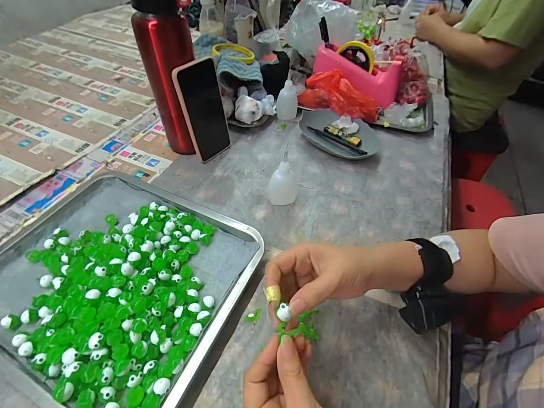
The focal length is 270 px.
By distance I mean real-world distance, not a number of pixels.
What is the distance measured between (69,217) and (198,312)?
0.839 ft

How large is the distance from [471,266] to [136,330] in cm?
38.1

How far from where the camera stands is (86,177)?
464 mm

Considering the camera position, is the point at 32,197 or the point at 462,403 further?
the point at 32,197

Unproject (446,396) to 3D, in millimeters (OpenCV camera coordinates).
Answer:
(183, 201, 280)

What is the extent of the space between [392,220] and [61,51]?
0.984 metres

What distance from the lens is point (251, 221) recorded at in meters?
0.414

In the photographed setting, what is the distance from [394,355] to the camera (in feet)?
0.966

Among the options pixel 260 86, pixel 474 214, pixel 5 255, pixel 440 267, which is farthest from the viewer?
pixel 474 214

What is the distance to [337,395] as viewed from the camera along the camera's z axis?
0.893ft

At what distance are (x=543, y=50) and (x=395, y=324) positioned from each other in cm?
95.4

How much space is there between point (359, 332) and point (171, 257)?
0.246 m

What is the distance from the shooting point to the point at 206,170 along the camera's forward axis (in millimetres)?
481

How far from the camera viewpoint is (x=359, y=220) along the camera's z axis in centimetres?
41.7

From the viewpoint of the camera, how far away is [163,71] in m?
0.405

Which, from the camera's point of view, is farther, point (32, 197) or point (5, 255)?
point (32, 197)

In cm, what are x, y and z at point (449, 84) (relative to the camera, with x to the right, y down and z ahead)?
(61.3, -41.3, 92.5)

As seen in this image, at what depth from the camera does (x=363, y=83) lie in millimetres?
587

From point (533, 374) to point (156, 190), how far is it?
464 mm

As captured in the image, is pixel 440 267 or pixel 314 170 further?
pixel 314 170

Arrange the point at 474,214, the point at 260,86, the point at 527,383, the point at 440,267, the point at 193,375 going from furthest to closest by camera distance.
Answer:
the point at 474,214 > the point at 260,86 > the point at 440,267 > the point at 193,375 > the point at 527,383

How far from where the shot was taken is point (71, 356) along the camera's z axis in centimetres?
26.7

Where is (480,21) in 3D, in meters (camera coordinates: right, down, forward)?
(0.610, -0.533, 0.784)
